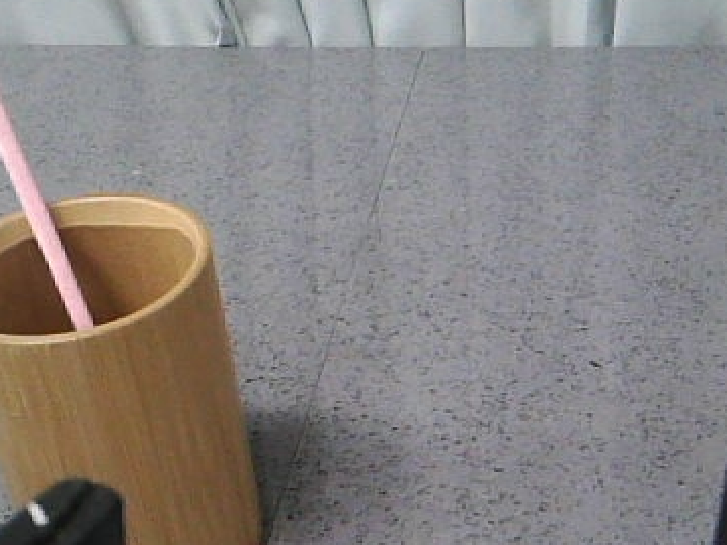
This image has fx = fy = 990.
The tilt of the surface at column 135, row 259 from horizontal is 83 deg.
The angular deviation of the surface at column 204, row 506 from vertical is 0 deg.
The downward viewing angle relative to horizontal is 35 deg.
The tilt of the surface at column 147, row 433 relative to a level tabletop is 90 deg.
